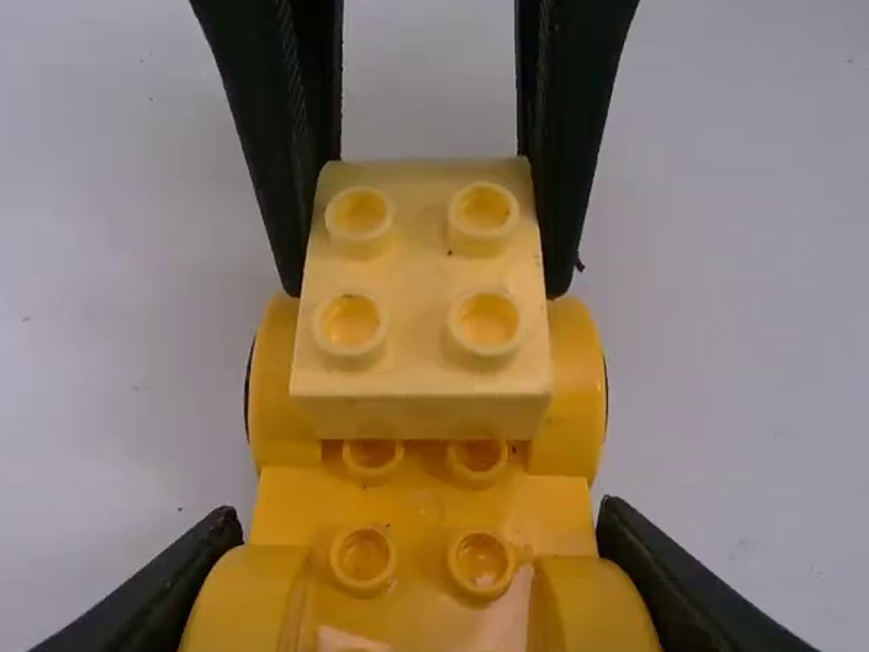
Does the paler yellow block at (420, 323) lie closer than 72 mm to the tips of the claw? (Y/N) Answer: Y.
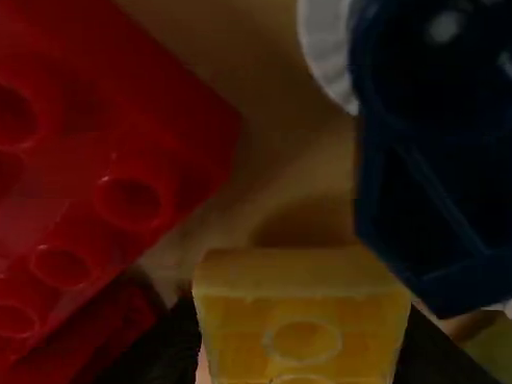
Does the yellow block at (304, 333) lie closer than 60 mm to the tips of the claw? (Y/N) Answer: Y.
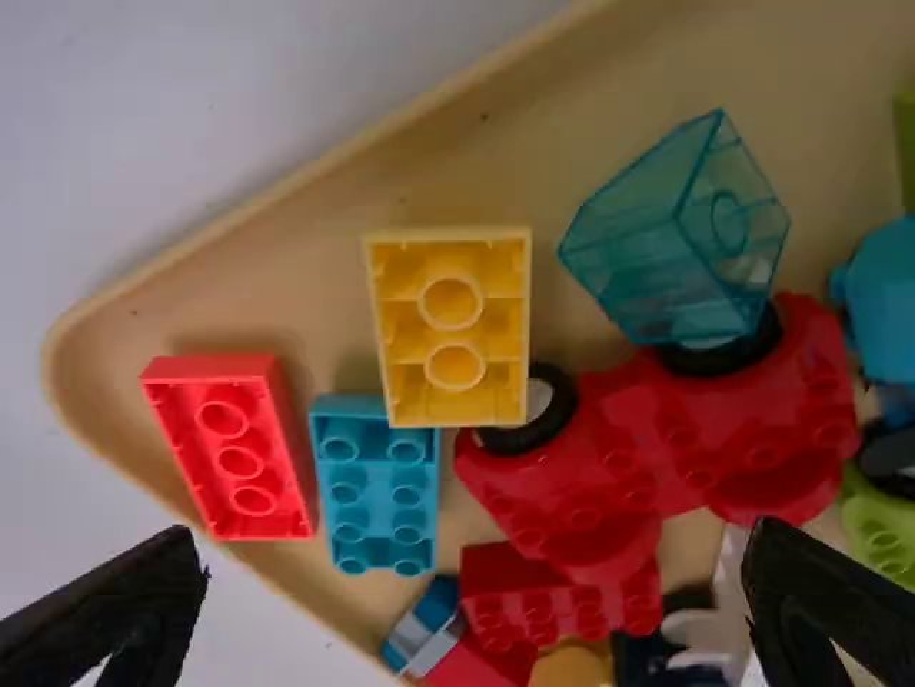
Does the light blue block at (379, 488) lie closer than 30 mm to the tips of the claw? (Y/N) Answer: N.
